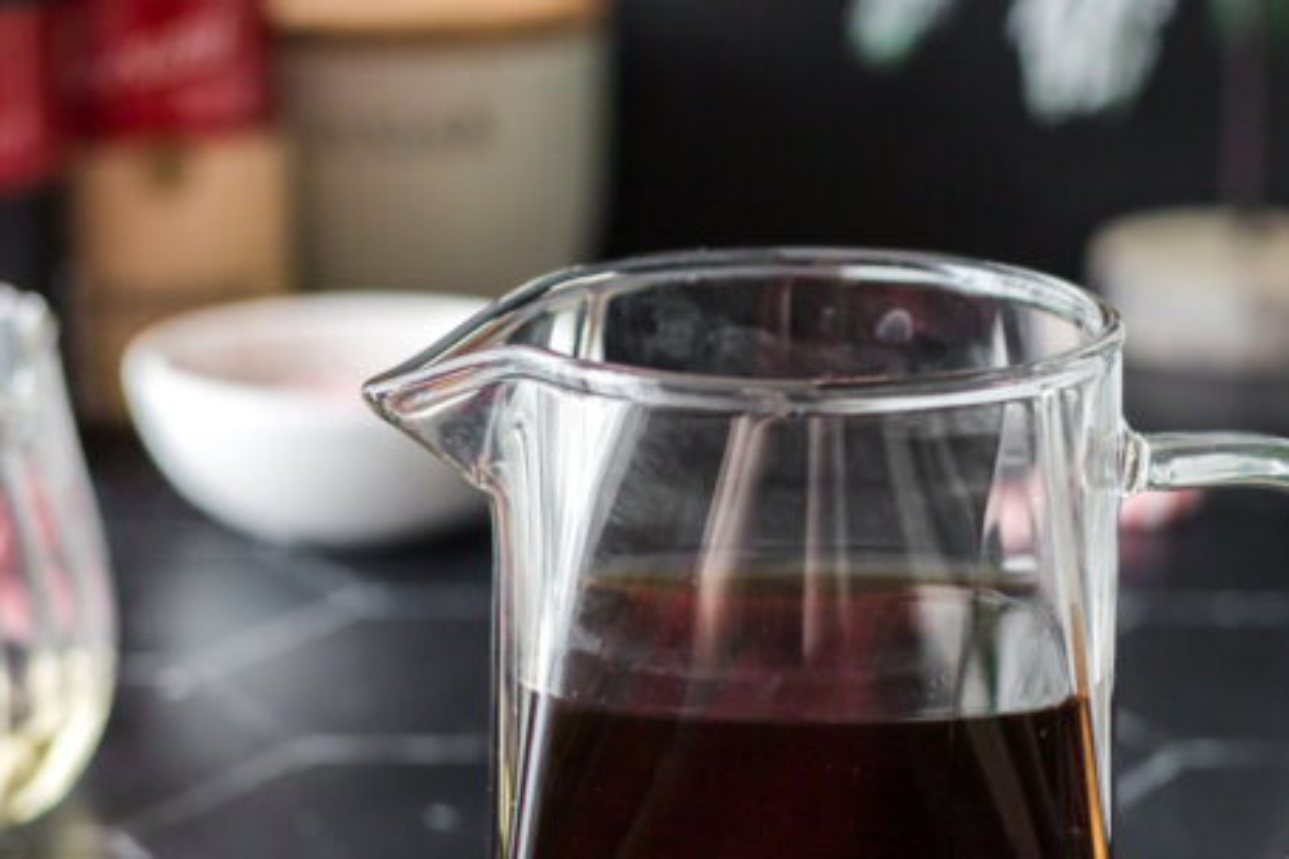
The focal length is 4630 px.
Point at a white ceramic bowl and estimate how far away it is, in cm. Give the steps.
Pixel: (295, 416)
Edges: (125, 360), (481, 504)
Span in pixels = sqrt((481 - 125)^2 + (504 - 360)^2) = 384 px
Real span: about 7.1 cm
Distance = focal length * real span / span in pixels = 4630 * 7.1 / 384 = 85.6 cm
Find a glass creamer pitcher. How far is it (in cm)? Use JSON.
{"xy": [818, 713], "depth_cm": 55.6}
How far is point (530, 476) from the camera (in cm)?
56.7
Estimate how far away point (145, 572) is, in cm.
85.1
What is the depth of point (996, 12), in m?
1.049
